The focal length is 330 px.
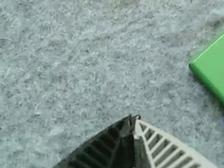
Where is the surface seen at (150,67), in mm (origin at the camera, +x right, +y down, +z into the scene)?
(18, -7, 152)

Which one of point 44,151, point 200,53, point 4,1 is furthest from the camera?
point 4,1

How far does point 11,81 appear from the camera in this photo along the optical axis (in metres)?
0.171

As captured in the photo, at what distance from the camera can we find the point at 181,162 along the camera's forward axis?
3.78 inches

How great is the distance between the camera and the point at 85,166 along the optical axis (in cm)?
10.1

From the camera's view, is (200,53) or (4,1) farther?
(4,1)

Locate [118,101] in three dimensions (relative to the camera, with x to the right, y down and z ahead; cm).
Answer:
(0.3, 0.8, 15.3)

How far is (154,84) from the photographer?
150 mm

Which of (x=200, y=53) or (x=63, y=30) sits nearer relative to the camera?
(x=200, y=53)

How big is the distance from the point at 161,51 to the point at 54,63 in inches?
2.12

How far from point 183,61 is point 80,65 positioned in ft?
0.163

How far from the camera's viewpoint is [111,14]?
16.3 cm

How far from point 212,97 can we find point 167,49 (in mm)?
31

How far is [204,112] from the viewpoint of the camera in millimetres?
141

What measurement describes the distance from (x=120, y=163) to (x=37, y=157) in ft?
0.198

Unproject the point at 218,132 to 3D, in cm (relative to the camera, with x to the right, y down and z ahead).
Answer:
(4.6, 2.1, 13.8)

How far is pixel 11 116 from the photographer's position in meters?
0.167

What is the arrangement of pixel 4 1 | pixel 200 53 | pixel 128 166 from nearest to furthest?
1. pixel 128 166
2. pixel 200 53
3. pixel 4 1

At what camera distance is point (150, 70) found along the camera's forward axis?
0.152 meters

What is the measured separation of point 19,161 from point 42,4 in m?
0.079

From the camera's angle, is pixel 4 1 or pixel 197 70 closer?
pixel 197 70

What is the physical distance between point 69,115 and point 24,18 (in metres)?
0.058

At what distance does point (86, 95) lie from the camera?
15.8 centimetres
